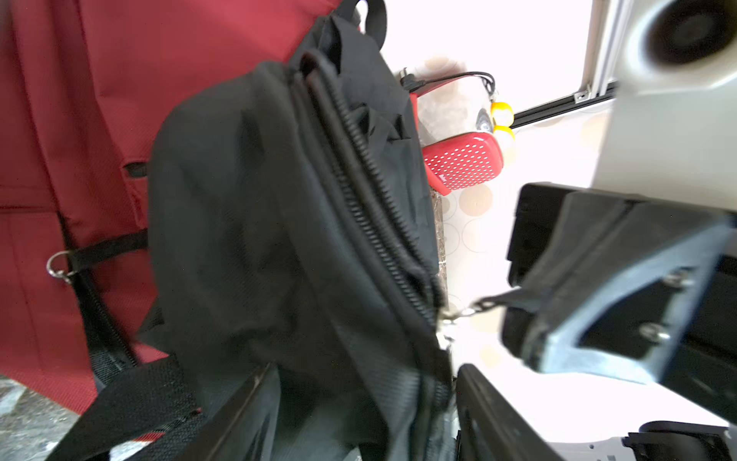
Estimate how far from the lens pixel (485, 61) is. 62.6 centimeters.
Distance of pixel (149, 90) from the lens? 16.8 centimeters.
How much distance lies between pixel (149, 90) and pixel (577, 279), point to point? 24.7 centimeters.
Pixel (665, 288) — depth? 9.1 centimeters.
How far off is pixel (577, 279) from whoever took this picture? 8.1 centimeters.
